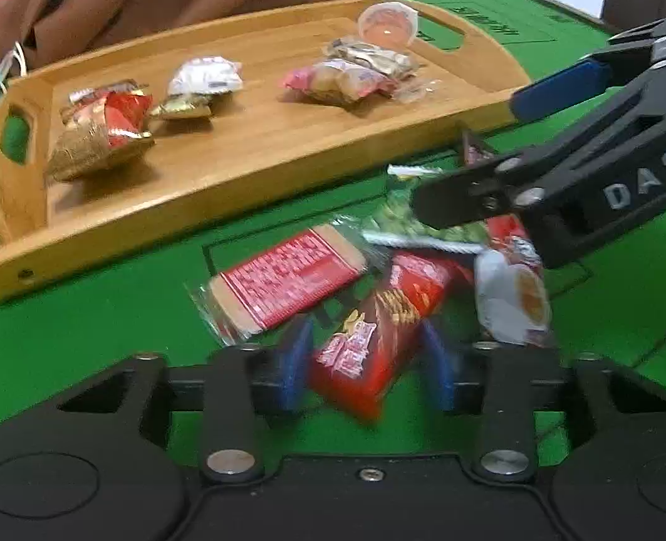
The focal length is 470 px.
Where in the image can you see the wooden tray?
(261, 150)

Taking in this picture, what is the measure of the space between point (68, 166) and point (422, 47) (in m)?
0.294

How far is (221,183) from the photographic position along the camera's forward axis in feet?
0.683

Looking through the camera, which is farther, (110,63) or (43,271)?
(110,63)

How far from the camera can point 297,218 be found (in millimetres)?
232

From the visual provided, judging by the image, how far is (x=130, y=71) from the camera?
347 millimetres

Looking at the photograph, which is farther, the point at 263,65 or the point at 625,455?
the point at 263,65

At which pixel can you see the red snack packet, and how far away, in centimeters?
[380,332], 15.4 centimeters

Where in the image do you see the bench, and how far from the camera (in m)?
[29,351], 0.173 m

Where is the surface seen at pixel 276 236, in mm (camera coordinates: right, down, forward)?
(-27, -16, 223)

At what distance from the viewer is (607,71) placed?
17.2 centimetres

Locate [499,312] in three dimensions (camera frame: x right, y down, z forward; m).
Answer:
(0.060, 0.016, 0.162)

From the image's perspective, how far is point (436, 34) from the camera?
16.88 inches

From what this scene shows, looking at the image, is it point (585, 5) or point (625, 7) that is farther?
point (625, 7)

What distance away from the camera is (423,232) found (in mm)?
187

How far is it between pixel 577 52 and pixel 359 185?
364 millimetres

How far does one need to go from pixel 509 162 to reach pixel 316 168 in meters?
0.122

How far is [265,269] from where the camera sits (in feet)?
0.646

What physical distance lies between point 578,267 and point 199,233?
7.34 inches

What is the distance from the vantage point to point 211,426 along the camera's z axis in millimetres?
75
